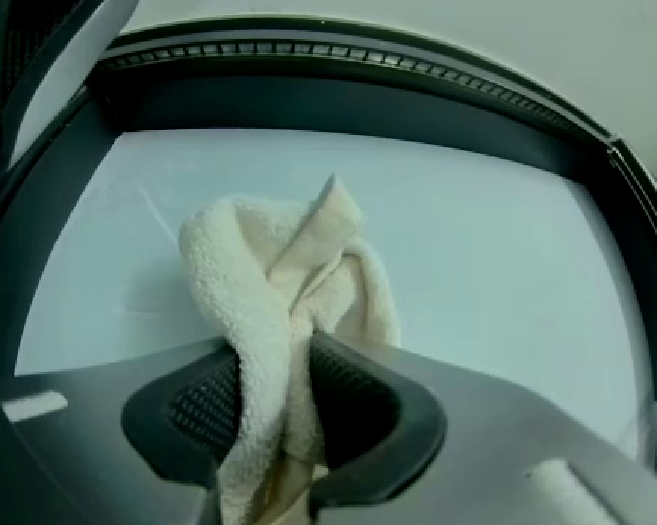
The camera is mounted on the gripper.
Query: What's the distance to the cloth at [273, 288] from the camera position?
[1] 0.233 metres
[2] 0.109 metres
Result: [2]
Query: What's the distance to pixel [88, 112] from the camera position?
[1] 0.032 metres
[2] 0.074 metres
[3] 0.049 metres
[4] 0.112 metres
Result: [4]
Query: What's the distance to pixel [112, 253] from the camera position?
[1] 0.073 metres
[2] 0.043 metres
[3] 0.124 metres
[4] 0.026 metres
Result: [3]
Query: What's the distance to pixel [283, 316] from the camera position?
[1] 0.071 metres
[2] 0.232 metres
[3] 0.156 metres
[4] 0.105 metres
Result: [4]
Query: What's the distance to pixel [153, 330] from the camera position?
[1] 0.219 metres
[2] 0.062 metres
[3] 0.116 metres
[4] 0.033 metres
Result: [3]
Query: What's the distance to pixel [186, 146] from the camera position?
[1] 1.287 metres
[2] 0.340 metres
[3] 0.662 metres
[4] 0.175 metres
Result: [4]
